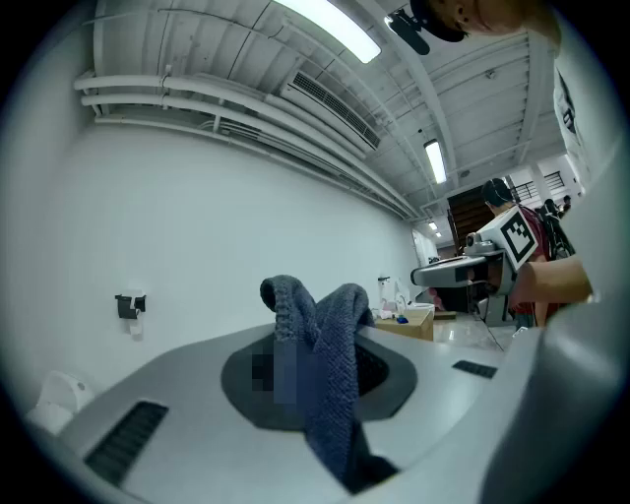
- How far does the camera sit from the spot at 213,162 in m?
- 1.04 m
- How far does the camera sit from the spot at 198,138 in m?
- 0.96 m
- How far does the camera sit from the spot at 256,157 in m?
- 1.34 m
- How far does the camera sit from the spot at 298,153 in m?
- 1.53 m
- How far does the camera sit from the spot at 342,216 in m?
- 2.03 m
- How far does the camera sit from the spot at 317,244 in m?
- 1.60 m
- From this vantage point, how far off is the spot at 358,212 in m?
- 2.37 m
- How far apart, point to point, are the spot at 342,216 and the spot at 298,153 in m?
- 1.00 m
